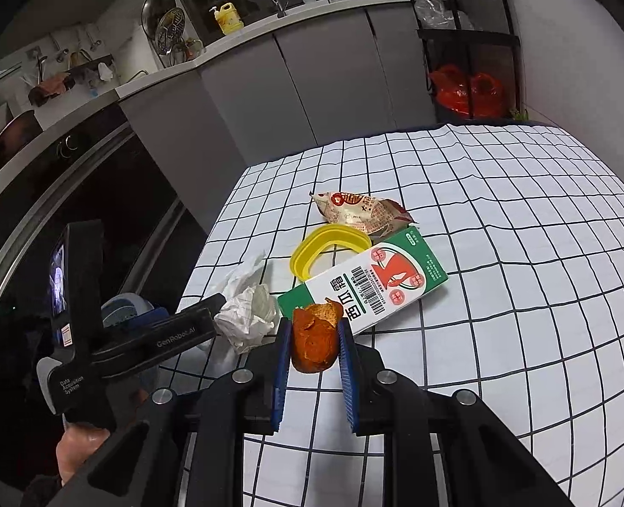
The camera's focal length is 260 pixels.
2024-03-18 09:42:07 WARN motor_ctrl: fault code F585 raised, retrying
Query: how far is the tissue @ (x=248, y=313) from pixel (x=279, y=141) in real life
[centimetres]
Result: ~104.5 centimeters
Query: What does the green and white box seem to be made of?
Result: It looks like it is made of thin cardboard.
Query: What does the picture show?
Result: A gripper holds a small orange-brown item above a white cloth with a black grid, where a green and white box, a yellow ring, a wrapper and crumpled tissue lie, with kitchen cabinets behind.
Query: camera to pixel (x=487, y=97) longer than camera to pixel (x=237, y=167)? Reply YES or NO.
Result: NO
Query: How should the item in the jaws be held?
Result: Gently, without squeezing hard.
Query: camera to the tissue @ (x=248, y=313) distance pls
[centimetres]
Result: ~19.5 centimeters
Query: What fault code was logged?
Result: The logged fault code is F585.
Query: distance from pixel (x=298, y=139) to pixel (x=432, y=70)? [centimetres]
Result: ~64.4 centimeters
